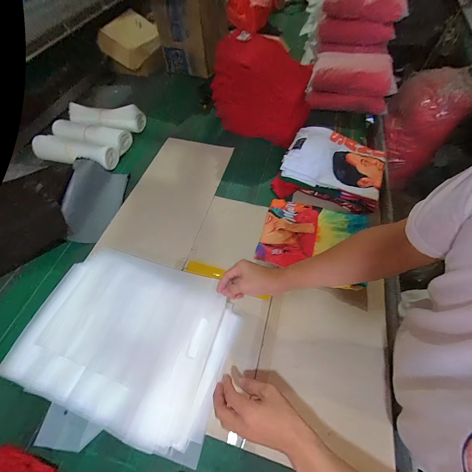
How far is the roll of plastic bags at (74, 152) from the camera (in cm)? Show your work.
Opposite edges: (31, 144), (119, 159)
Physical size ≈ 29.2 cm
Size in pixels = √((119 - 31)² + (159 - 144)²) = 89 px
Focal length ≈ 230 px
Distance from the camera = focal length · physical size / size in pixels = 230 · 29.2 / 89 = 75.5 cm
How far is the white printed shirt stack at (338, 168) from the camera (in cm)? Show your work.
Opposite edges: (286, 150), (381, 187)
Physical size ≈ 29.8 cm
Size in pixels = √((381 - 286)² + (187 - 150)²) = 102 px
Distance from the camera = focal length · physical size / size in pixels = 230 · 29.8 / 102 = 67.2 cm
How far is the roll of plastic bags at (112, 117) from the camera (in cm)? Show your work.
Opposite edges: (69, 116), (146, 119)
Physical size ≈ 27.9 cm
Size in pixels = √((146 - 69)² + (119 - 116)²) = 77 px
Distance from the camera = focal length · physical size / size in pixels = 230 · 27.9 / 77 = 83.3 cm
